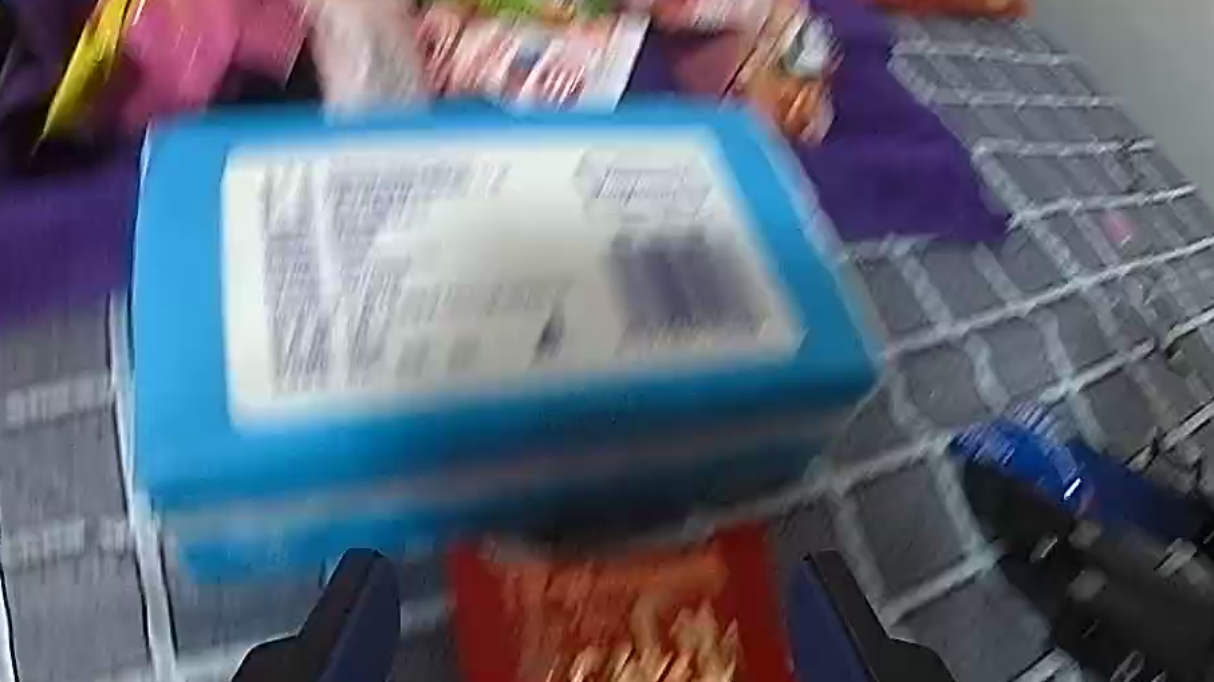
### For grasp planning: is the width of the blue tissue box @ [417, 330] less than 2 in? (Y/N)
N

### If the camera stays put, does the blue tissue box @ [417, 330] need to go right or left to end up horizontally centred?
right

